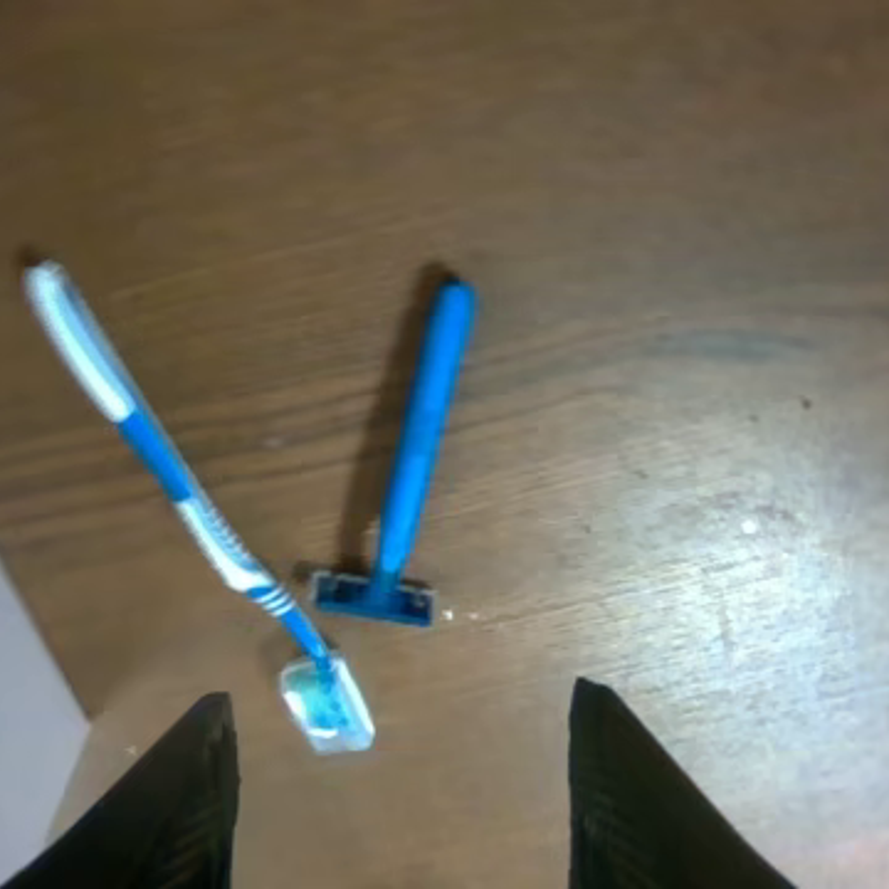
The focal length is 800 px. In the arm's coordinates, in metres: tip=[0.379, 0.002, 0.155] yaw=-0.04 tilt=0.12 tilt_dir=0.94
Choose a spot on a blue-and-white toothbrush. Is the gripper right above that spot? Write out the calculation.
Blue-and-white toothbrush: pixel (322, 695)
Where the gripper would land: (340, 383)
Gap right in the picture ≈ -0.008 m
Gap up in the picture ≈ -0.111 m
Picture right, in the arm's axes = (cos(yaw), sin(yaw)) = (cos(-0.04), sin(-0.04)) = (0.999, -0.040)
Picture up, in the arm's axes = (-sin(yaw), cos(yaw)) = (0.040, 0.999)
Move = gap right × picture right + gap up × picture up = -0.008 × (0.999, -0.040) + (-0.111) × (0.040, 0.999) = (-0.012, -0.111) m
Target = tip + move = (0.379, 0.002) + (-0.012, -0.111) = (0.367, -0.109) m
Length of the move = √((-0.012)² + (-0.111)²) = 0.112 m
Lined up (within 0.02 m)? 0.112 ≥ 0.02, so no
